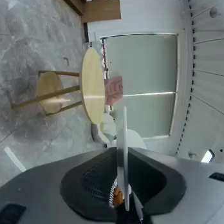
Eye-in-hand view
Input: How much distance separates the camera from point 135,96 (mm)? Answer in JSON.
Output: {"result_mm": 2814}
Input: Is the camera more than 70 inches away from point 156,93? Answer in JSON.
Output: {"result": true}
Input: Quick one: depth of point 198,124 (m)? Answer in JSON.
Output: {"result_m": 2.059}
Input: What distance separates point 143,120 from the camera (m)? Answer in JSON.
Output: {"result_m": 3.143}
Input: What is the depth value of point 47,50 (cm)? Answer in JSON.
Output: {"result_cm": 95.8}
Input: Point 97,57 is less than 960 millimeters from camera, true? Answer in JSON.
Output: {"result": true}
